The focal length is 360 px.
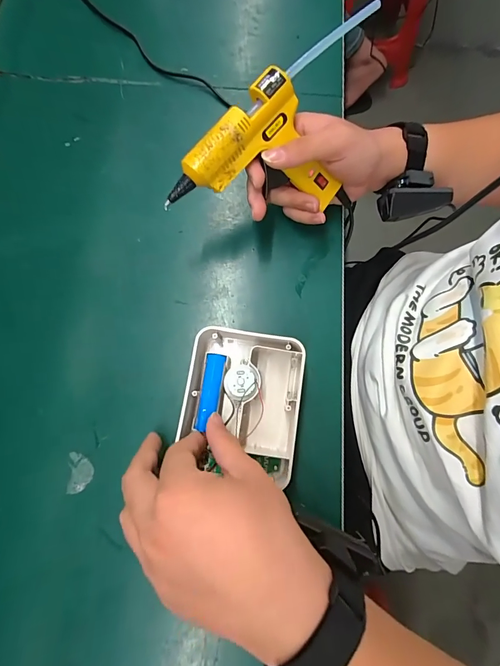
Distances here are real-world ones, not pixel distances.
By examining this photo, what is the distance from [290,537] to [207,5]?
0.604 meters

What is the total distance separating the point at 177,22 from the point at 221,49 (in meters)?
0.067

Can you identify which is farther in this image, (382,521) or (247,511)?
(382,521)

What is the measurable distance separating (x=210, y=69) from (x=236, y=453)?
0.441 meters

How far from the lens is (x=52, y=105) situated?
16.26 inches

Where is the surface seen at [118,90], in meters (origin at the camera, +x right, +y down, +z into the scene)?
(-0.160, -0.296, 0.425)

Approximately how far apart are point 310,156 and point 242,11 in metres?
0.315

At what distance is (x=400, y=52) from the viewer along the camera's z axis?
114.4 cm

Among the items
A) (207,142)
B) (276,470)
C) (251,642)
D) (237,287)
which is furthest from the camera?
(237,287)

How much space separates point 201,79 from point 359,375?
16.06 inches

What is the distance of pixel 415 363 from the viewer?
35.3 centimetres

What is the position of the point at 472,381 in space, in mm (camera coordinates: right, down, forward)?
(207, 45, 323)

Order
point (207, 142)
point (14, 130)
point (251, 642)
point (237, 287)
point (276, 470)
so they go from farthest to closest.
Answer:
point (14, 130) > point (237, 287) > point (276, 470) > point (207, 142) > point (251, 642)

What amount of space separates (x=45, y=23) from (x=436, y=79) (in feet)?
5.053

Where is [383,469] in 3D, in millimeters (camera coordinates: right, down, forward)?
(156, 157, 416)

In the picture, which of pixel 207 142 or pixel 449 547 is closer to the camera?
pixel 207 142

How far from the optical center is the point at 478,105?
1.450 m

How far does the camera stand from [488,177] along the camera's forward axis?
365 mm

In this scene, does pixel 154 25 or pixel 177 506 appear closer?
pixel 177 506

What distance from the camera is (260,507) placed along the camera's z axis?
9.21 inches

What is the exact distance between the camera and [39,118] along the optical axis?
40.9 centimetres

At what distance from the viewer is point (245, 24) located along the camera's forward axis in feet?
1.439

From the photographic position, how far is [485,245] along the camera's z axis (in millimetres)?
307
